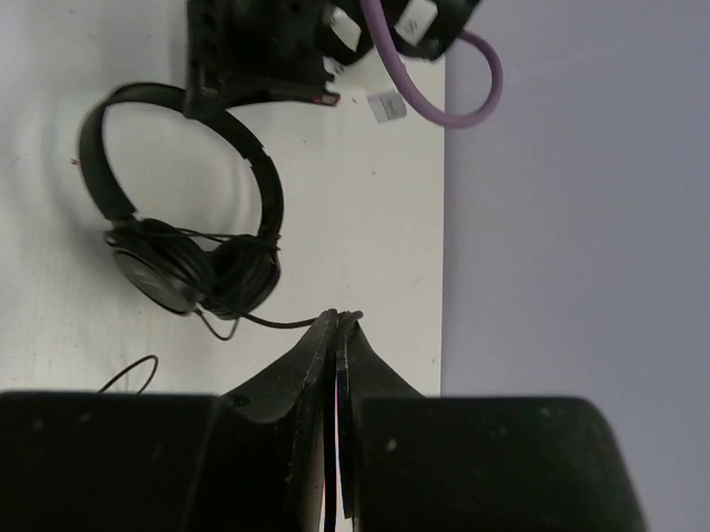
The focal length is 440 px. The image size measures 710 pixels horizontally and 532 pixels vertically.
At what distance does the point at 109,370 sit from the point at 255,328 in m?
0.137

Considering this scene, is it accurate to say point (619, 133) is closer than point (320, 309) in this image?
No

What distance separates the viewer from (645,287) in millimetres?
512

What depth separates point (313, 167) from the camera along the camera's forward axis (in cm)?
48.8

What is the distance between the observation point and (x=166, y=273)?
0.279 meters

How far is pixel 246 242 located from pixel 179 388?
0.149m

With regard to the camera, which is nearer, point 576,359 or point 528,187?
point 576,359

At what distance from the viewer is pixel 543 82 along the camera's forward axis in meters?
0.598

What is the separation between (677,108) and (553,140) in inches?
5.45

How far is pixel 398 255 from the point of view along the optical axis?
1.976ft

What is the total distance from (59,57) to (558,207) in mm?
563

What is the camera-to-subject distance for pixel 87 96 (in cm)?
32.5

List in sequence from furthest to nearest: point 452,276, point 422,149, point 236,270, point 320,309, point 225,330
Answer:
point 452,276, point 422,149, point 320,309, point 225,330, point 236,270

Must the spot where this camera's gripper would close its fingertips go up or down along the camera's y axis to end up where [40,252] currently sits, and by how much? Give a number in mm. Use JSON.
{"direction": "up", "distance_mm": 31}

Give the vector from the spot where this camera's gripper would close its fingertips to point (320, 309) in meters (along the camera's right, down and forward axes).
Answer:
(-0.034, 0.026, 0.351)

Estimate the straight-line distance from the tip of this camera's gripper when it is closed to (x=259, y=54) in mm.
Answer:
203

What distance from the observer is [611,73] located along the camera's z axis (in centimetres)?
53.8

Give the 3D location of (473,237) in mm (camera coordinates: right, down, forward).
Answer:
(182, -54, 671)

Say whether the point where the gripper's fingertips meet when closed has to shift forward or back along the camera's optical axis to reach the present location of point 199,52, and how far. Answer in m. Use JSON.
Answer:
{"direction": "forward", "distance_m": 0.122}

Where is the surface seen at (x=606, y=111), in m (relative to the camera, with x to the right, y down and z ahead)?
(0.317, -0.204, 0.543)

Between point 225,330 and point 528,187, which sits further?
point 528,187

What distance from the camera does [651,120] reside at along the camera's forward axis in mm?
509

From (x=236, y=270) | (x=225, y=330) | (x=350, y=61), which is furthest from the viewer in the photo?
(x=225, y=330)

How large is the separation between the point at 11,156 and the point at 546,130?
594mm

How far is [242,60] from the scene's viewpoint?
277mm

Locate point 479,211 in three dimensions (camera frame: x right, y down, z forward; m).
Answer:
(0.190, -0.094, 0.663)

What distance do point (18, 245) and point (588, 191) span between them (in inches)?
23.62
